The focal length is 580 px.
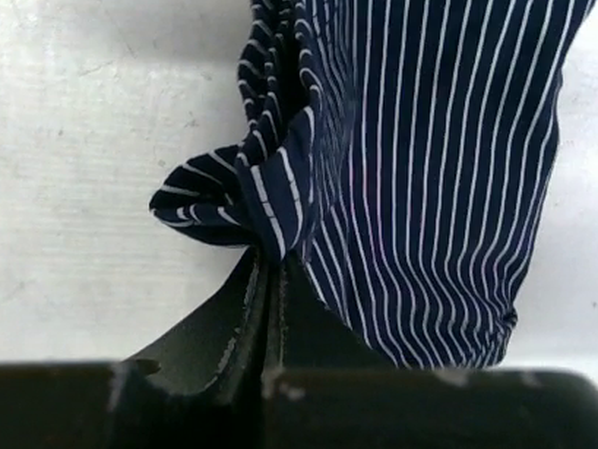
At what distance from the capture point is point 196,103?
7.97 inches

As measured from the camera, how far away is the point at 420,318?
0.270m

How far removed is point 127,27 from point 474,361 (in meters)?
0.226

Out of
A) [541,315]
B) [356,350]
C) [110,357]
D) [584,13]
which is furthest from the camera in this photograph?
[541,315]

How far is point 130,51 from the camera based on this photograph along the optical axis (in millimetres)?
186

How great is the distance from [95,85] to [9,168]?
0.153 ft

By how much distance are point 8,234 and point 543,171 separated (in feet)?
0.730

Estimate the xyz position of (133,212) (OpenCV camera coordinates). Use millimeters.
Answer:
(-66, -5, 228)

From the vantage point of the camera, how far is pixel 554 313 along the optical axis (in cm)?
33.0

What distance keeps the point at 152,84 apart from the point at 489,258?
0.552 feet

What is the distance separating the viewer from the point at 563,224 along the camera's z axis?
0.926ft

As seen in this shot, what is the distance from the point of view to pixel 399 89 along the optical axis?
0.208 meters

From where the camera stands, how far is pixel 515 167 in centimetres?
24.0

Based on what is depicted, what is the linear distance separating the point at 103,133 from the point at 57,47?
0.112 feet

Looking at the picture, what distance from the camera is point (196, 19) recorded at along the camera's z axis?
0.183m

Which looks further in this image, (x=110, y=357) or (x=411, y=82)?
(x=110, y=357)

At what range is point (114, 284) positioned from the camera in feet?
0.822

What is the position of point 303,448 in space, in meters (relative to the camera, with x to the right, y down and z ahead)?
(0.000, 0.012, 0.031)

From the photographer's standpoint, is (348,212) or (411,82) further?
(348,212)

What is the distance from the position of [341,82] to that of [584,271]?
197 mm

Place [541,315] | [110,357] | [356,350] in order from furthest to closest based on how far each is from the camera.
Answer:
[541,315]
[110,357]
[356,350]

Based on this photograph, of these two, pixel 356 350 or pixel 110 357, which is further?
pixel 110 357

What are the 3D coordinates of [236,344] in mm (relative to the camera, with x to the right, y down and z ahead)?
(-9, 17, 84)
